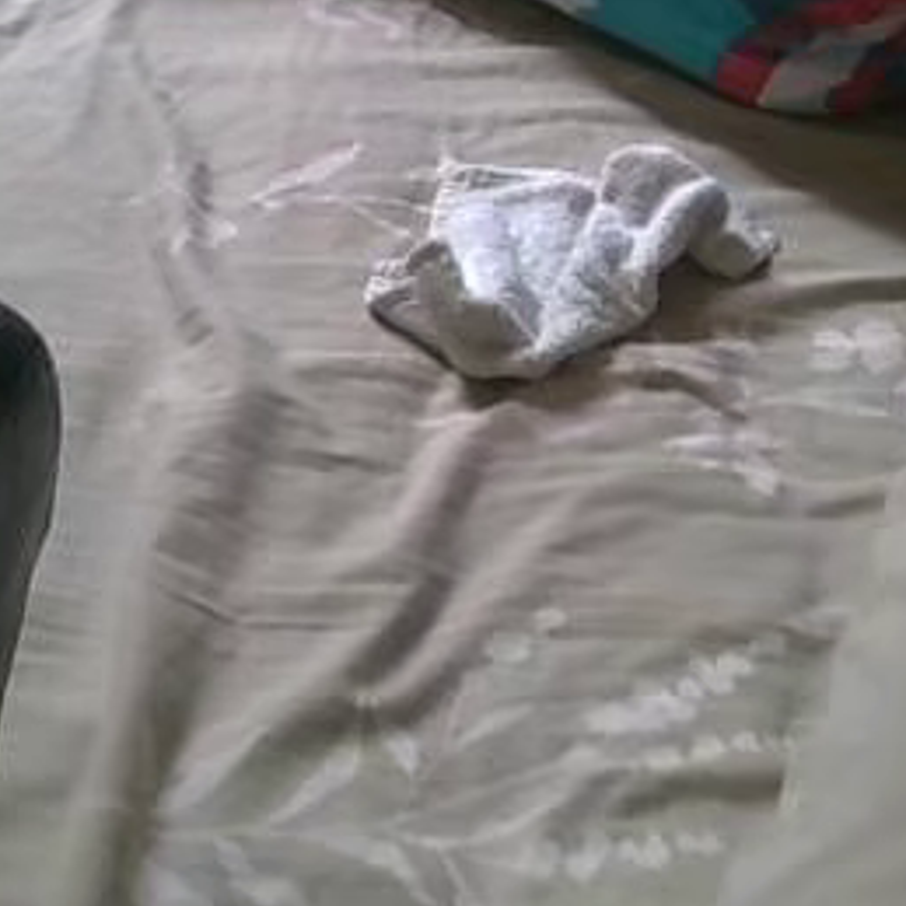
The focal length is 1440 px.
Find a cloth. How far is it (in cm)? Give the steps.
Pixel: (561, 257)
Edges: (387, 323), (702, 170)
Size in the image = √((702 − 387)² + (323 − 170)²) = 350 px
Real size ≈ 17.3 cm
Distance from the camera = focal length × real size ÷ size in the image = 1440 × 17.3 ÷ 350 = 71.2 cm
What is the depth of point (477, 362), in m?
0.649
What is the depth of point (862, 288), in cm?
68.1
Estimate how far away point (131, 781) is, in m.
0.471
